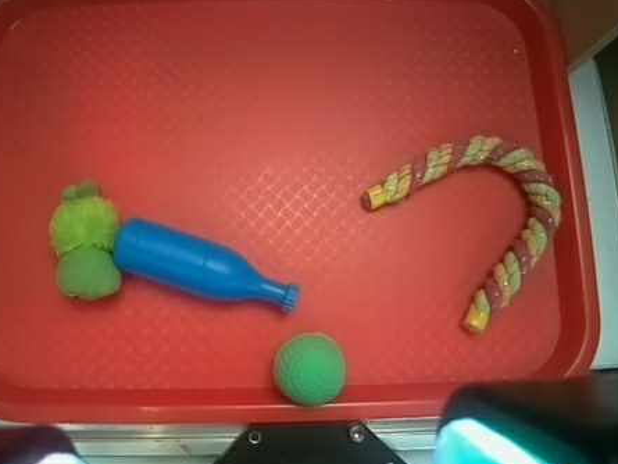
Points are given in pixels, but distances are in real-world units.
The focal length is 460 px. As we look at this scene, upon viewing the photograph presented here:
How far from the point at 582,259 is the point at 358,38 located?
0.201 m

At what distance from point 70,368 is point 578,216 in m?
0.332

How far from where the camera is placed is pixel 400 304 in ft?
0.939

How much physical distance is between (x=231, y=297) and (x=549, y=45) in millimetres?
266

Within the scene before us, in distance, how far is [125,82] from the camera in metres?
0.297

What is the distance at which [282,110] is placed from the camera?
0.301 metres

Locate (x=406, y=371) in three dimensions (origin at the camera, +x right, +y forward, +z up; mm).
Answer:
(60, 280, -85)

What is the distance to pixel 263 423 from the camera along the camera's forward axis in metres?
0.261

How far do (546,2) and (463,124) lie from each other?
0.111 metres

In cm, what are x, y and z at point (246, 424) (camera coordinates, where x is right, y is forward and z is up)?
(-3.6, 26.2, -11.4)

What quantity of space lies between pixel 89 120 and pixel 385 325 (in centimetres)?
23.1

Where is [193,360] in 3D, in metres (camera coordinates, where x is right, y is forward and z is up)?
(-0.070, 0.271, -0.078)

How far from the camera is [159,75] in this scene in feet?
0.982

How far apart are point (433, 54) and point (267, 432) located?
0.264m

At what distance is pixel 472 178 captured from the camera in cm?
30.4

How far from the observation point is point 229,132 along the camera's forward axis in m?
0.296

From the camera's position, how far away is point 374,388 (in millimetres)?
274

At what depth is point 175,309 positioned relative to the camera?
0.275 m
